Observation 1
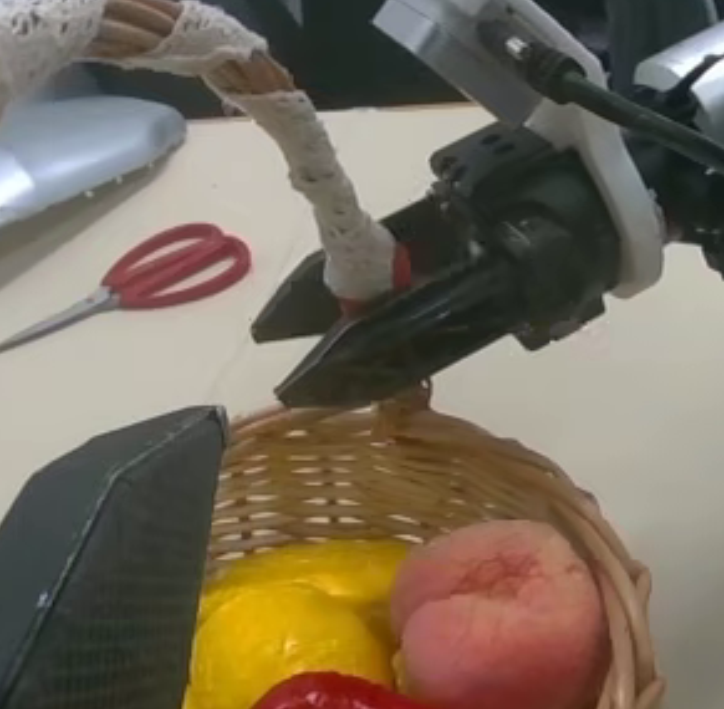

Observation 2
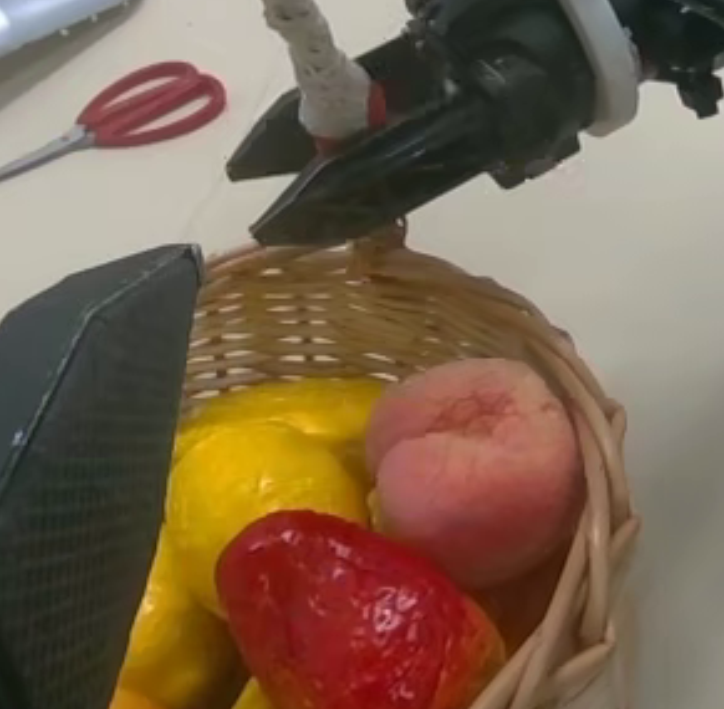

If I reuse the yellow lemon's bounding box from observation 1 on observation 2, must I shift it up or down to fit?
up

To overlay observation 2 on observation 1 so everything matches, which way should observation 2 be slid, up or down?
down

